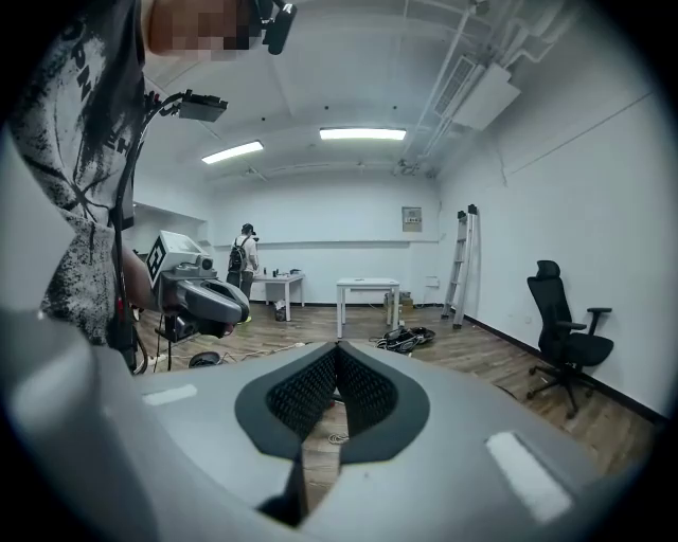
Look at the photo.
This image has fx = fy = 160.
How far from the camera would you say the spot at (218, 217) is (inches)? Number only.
135.2
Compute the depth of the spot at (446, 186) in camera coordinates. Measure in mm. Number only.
2720
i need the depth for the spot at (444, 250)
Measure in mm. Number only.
2952
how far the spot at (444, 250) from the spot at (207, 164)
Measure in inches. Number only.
218.2
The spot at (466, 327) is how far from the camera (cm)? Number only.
197.8
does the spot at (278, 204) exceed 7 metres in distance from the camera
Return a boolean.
false
